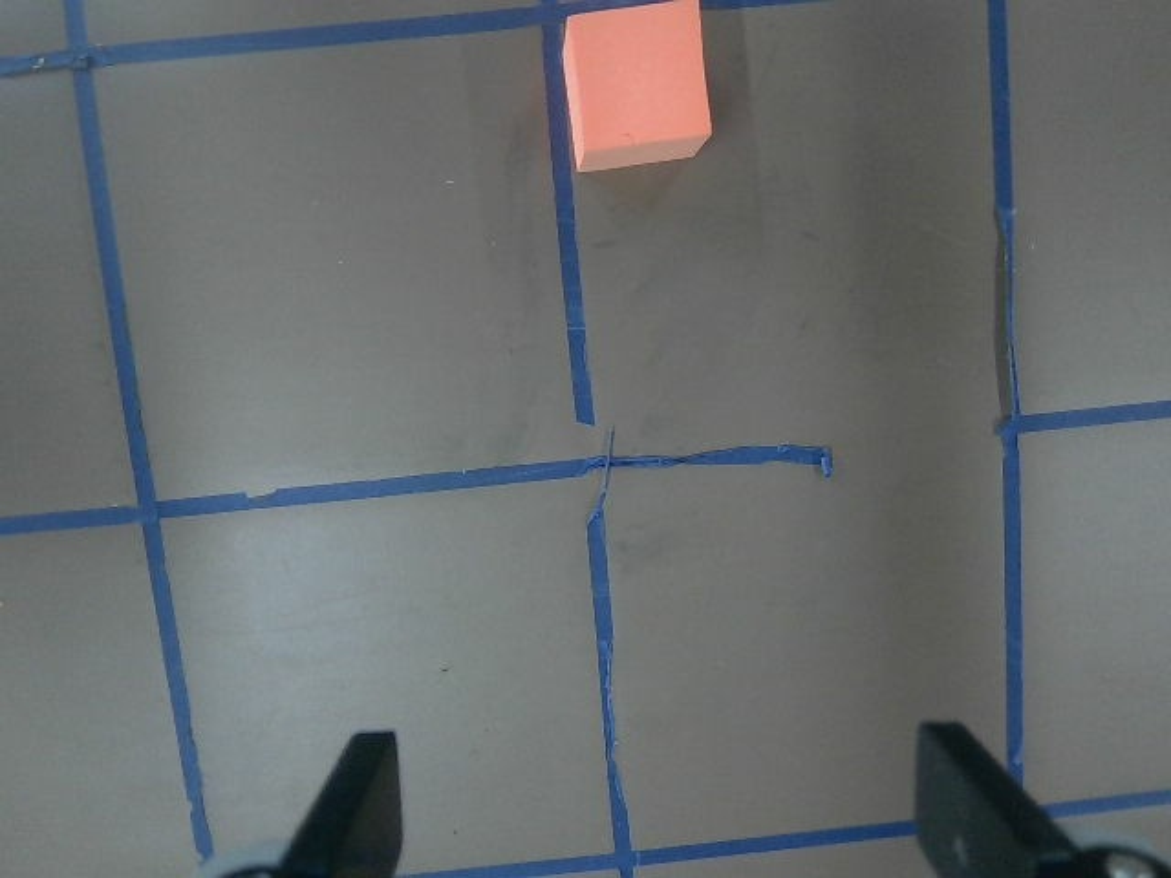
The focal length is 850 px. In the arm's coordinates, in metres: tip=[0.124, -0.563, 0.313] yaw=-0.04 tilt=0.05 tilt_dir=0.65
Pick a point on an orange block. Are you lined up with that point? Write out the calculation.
Orange block: at (635, 83)
Going straight down, the gripper lands at: (593, 505)
Error right in the image ≈ 0.022 m
Error up in the image ≈ 0.207 m
Image right, in the arm's axes = (cos(yaw), sin(yaw)) = (cos(-0.04), sin(-0.04)) = (0.999, -0.040)
Image up, in the arm's axes = (-sin(yaw), cos(yaw)) = (0.040, 0.999)
Move = error right * image right + error up * image up = 0.022 * (0.999, -0.040) + 0.207 * (0.040, 0.999) = (0.030, 0.206) m
New position = tip + move = (0.124, -0.563) + (0.030, 0.206) = (0.154, -0.357) m
Length of the move = sqrt(0.030^2 + 0.206^2) = 0.208 m
Lined up (within 0.02 m)? 0.208 >= 0.02, so no
